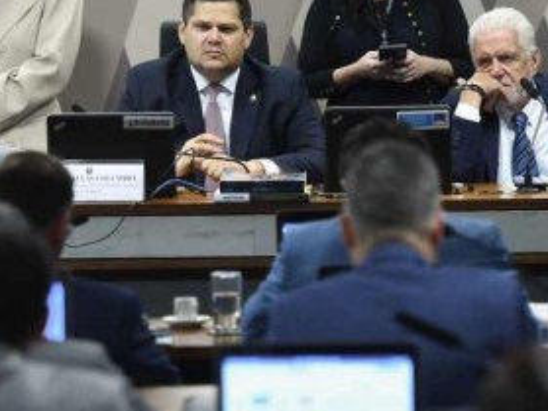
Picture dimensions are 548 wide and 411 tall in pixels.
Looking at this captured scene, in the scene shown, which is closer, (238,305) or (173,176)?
(238,305)

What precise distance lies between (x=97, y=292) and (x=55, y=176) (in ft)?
1.71

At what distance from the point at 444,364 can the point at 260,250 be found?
223 inches

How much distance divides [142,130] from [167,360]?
3788mm

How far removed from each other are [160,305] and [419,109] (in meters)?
1.07

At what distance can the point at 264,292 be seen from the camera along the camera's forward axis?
962 centimetres

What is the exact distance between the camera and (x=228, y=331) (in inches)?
434

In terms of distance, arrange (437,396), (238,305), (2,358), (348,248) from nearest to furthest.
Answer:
(2,358), (437,396), (348,248), (238,305)

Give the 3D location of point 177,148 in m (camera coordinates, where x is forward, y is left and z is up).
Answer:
(14.08, 0.33, 0.19)

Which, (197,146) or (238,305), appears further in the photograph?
(197,146)

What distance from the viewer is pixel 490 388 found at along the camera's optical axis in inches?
170

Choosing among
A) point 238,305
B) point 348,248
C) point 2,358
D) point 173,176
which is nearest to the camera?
point 2,358

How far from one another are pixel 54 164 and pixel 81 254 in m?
4.42

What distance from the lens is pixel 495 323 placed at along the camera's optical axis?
746cm

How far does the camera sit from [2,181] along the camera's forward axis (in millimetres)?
8689

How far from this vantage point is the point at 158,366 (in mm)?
9331

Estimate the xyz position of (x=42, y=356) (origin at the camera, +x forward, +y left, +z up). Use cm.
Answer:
(654, 37, -24)

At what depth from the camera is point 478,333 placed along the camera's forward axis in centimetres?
745

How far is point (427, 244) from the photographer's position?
311 inches

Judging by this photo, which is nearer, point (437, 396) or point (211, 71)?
point (437, 396)

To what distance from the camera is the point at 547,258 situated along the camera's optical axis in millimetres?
13223

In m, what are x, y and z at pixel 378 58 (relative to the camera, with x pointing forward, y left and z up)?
(15.46, -0.39, 0.55)

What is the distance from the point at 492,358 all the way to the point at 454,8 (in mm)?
8802
